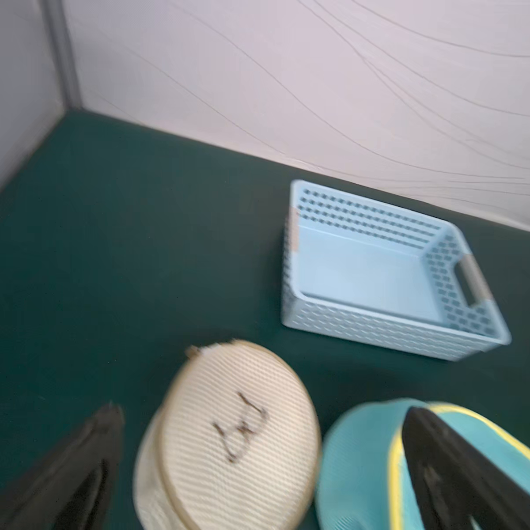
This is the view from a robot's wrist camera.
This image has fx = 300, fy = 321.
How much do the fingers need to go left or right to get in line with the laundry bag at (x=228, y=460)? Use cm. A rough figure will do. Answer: Left: 3 cm.
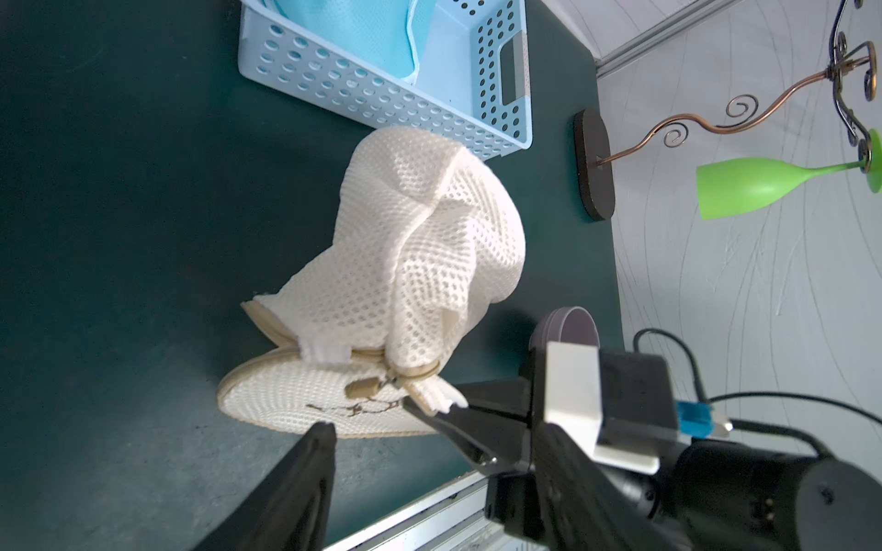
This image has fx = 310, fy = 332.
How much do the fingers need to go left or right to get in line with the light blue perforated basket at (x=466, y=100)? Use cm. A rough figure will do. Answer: Right: 4 cm.
